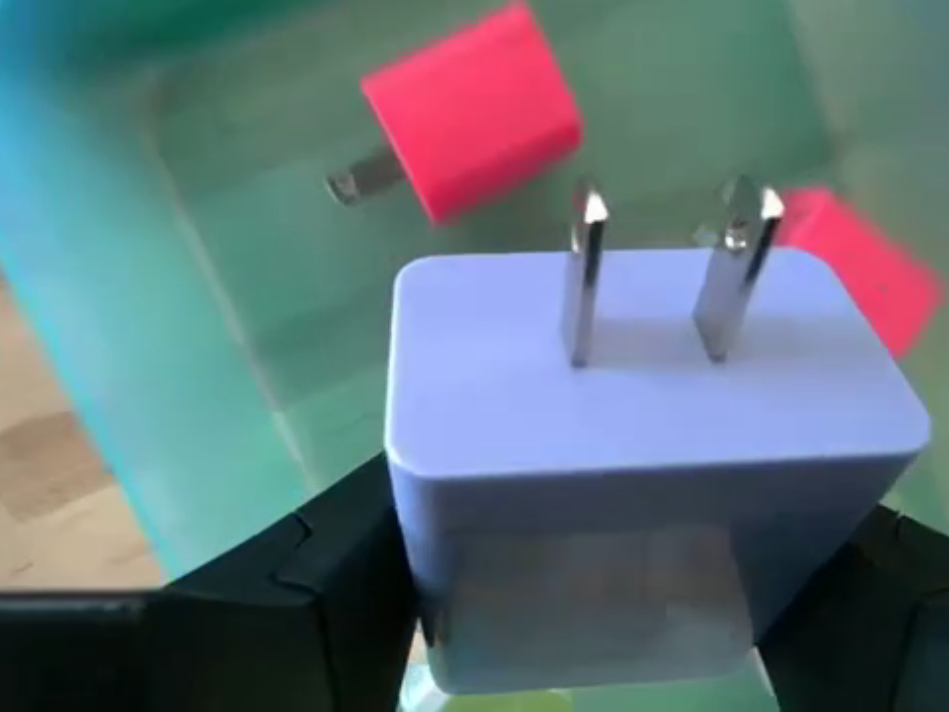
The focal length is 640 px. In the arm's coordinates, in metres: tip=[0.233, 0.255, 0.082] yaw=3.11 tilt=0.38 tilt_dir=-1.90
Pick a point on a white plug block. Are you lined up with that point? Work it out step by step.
White plug block: at (633, 491)
Where the gripper would land: (571, 473)
Offset right in the image ≈ -0.006 m, after correcting for the viewing angle (in raw pixels, the point is right of the landing spot)
Offset up in the image ≈ 0.007 m, after correcting for the viewing angle (in raw pixels, the point is below the landing spot)
Image right, in the arm's axes = (cos(yaw), sin(yaw)) = (cos(3.11), sin(3.11)) = (-1.000, 0.032)
Image up, in the arm's axes = (-sin(yaw), cos(yaw)) = (-0.032, -1.000)
Move = offset right · image right + offset up · image up = -0.006 · (-1.000, 0.032) + 0.007 · (-0.032, -1.000) = (0.006, -0.007) m
New position = tip + move = (0.233, 0.255) + (0.006, -0.007) = (0.239, 0.248) m
Distance to move = √(0.006² + (-0.007)²) = 0.009 m
Lined up (within 0.02 m)? 0.009 < 0.02, so yes
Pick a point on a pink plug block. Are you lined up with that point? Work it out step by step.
Pink plug block: at (471, 99)
Where the gripper would land: (571, 473)
Offset right in the image ≈ -0.015 m
Offset up in the image ≈ 0.078 m
Image right, in the arm's axes = (cos(yaw), sin(yaw)) = (cos(3.11), sin(3.11)) = (-1.000, 0.032)
Image up, in the arm's axes = (-sin(yaw), cos(yaw)) = (-0.032, -1.000)
Move = offset right · image right + offset up · image up = -0.015 · (-1.000, 0.032) + 0.078 · (-0.032, -1.000) = (0.013, -0.078) m
New position = tip + move = (0.233, 0.255) + (0.013, -0.078) = (0.246, 0.177) m
Distance to move = √(0.013² + (-0.078)²) = 0.079 m
Lined up (within 0.02 m)? 0.079 ≥ 0.02, so no
